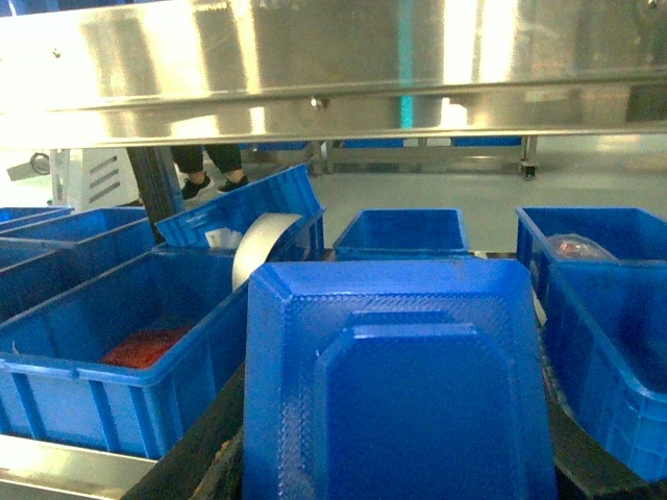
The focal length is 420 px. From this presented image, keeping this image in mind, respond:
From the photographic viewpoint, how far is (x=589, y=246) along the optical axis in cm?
102.1

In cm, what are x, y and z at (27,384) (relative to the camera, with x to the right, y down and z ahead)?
(-45.9, 18.2, 61.0)

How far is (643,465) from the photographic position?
498 mm

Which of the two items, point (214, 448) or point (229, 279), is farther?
point (229, 279)

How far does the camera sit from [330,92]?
30.8 centimetres

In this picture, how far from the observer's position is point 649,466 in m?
0.50

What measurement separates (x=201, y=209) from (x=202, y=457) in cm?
99.7

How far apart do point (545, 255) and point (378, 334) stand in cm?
97.2

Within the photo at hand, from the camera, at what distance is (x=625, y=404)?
0.51m

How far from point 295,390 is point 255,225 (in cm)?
94.4

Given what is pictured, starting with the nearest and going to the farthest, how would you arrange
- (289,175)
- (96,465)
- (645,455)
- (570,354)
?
(645,455) < (96,465) < (570,354) < (289,175)

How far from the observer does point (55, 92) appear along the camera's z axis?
370 millimetres

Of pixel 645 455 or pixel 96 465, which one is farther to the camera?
pixel 96 465

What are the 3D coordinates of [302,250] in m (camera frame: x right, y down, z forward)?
(-0.115, -0.028, 1.196)

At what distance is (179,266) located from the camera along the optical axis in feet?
3.33

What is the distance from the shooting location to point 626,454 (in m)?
0.51

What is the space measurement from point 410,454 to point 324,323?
0.077 ft

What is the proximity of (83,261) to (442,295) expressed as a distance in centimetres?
124.8

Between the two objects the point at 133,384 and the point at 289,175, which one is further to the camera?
the point at 289,175

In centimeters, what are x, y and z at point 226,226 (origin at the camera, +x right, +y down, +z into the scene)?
(-28.8, -8.4, 103.8)

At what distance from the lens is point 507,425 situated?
0.06 meters

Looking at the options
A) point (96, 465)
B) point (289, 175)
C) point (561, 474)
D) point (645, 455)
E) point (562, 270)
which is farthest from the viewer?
point (289, 175)
